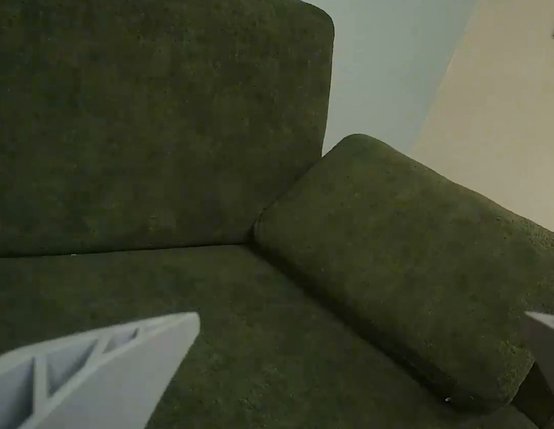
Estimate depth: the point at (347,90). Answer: around 159.8cm
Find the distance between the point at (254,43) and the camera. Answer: around 83.9cm
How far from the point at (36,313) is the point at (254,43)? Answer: around 52.7cm
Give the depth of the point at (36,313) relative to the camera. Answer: around 58.9cm
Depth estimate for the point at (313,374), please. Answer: around 62.9cm
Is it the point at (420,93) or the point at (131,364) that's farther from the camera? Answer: the point at (420,93)
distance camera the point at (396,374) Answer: around 67.1cm
